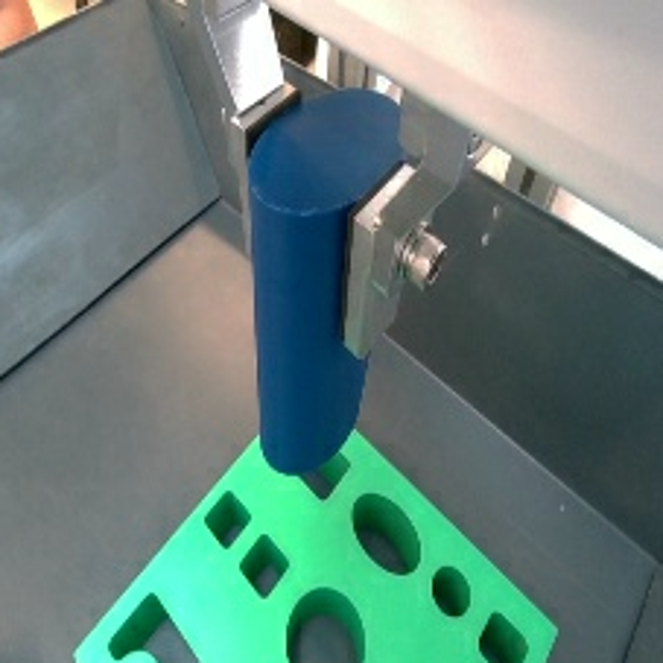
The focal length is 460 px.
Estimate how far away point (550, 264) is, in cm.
34.1
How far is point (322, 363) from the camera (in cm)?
14.6
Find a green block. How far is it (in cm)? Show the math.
Pixel: (436, 632)
Edges: (127, 591), (518, 591)
Size in pixels = 518 - 127 = 391 px
Real size ≈ 27.8 cm
Distance from the camera = focal length · real size / size in pixels = 460 · 27.8 / 391 = 32.7 cm
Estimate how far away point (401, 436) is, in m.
0.436
